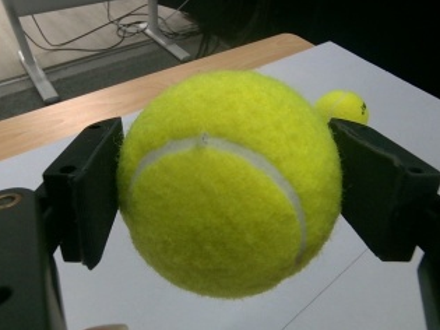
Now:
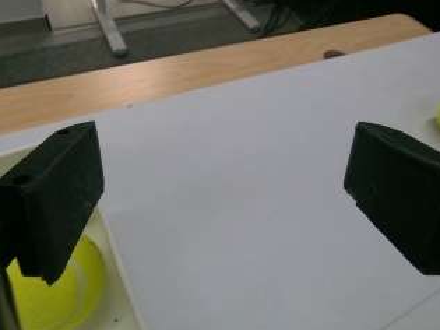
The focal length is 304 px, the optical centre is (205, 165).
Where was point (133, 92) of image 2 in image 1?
[9, 148]
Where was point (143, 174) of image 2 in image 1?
hidden
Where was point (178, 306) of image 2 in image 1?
out of view
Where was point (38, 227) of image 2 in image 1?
on the gripper
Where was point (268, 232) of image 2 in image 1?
[135, 274]
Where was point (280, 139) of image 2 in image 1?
hidden
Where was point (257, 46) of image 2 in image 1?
[146, 82]
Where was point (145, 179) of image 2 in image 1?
hidden
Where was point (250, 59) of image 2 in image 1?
[138, 95]
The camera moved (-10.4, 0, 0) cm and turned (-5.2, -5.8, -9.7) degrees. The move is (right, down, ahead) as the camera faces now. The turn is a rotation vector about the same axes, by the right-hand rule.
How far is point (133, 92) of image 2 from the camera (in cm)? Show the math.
Match in image 1: (9, 148)
Lens distortion: small
Without the rotation = (9, 148) rotated by (5.2, 5.8, 9.7) degrees = (55, 93)
Shift in x = 55 − 133 = -78 px
Pixels from centre = 55 − 205 = -150 px
Depth = (focal length × move right − pixels from centre × move ahead) / shift = (304 × (-10.4) − (-150) × 0) / (-78) = (-3161.6 − 0) / (-78) = -3161.6 / (-78) = 40.5 cm
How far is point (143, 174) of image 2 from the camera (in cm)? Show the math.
Match in image 1: hidden, so can't triangulate
Depth ≈ 29.8 cm
